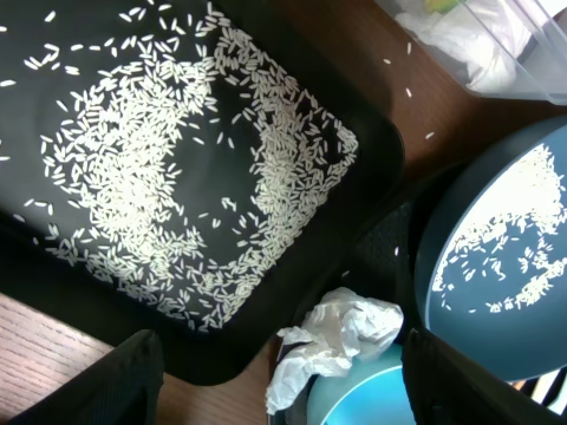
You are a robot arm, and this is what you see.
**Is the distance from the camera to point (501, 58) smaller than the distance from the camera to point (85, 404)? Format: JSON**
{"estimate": false}

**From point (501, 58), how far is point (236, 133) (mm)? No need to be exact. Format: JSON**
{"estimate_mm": 161}

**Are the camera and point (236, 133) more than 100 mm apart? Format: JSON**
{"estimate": true}

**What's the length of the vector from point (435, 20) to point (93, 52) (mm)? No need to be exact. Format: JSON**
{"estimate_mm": 184}

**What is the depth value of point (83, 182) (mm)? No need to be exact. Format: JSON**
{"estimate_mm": 211}

